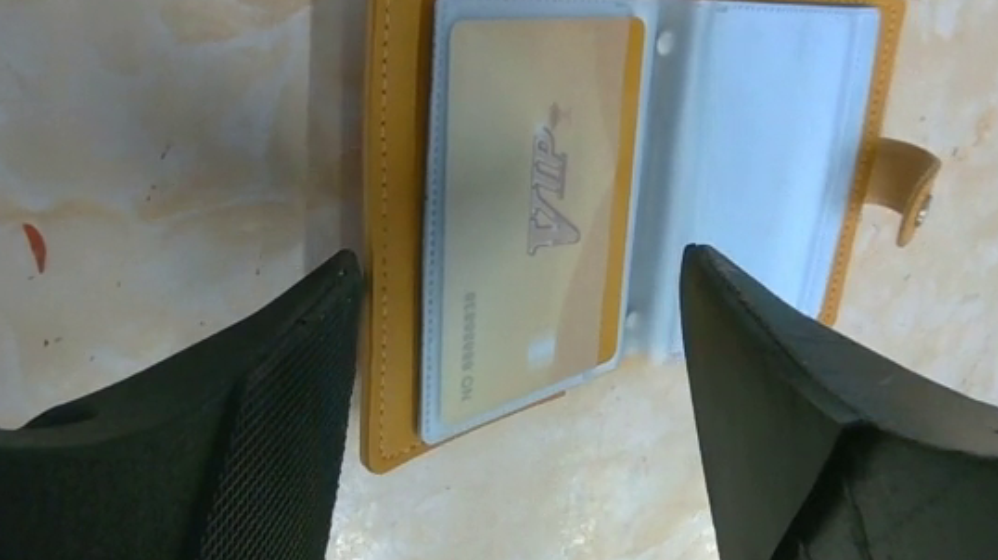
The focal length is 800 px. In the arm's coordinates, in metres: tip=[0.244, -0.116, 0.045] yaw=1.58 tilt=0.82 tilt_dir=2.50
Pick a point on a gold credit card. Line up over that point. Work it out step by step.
Gold credit card: at (538, 119)
Spot straight below the gripper: (473, 234)
Error right in the picture ≈ 0.017 m
Error up in the picture ≈ 0.023 m
Picture right, in the arm's axes = (cos(yaw), sin(yaw)) = (cos(1.58), sin(1.58)) = (-0.009, 1.000)
Picture up, in the arm's axes = (-sin(yaw), cos(yaw)) = (-1.000, -0.009)
Move = error right × picture right + error up × picture up = 0.017 × (-0.009, 1.000) + 0.023 × (-1.000, -0.009) = (-0.023, 0.017) m
New position = tip + move = (0.244, -0.116) + (-0.023, 0.017) = (0.221, -0.099) m
Distance to move = √((-0.023)² + 0.017²) = 0.029 m
Lined up before the move (within 0.02 m)? 0.029 ≥ 0.02, so no
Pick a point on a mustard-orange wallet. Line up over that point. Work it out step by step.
Mustard-orange wallet: at (626, 114)
Spot straight below the gripper: (473, 234)
Error right in the picture ≈ 0.042 m
Error up in the picture ≈ 0.021 m
Picture right, in the arm's axes = (cos(yaw), sin(yaw)) = (cos(1.58), sin(1.58)) = (-0.009, 1.000)
Picture up, in the arm's axes = (-sin(yaw), cos(yaw)) = (-1.000, -0.009)
Move = error right × picture right + error up × picture up = 0.042 × (-0.009, 1.000) + 0.021 × (-1.000, -0.009) = (-0.021, 0.042) m
New position = tip + move = (0.244, -0.116) + (-0.021, 0.042) = (0.223, -0.074) m
Distance to move = √((-0.021)² + 0.042²) = 0.047 m
Lined up before the move (within 0.02 m)? 0.047 ≥ 0.02, so no
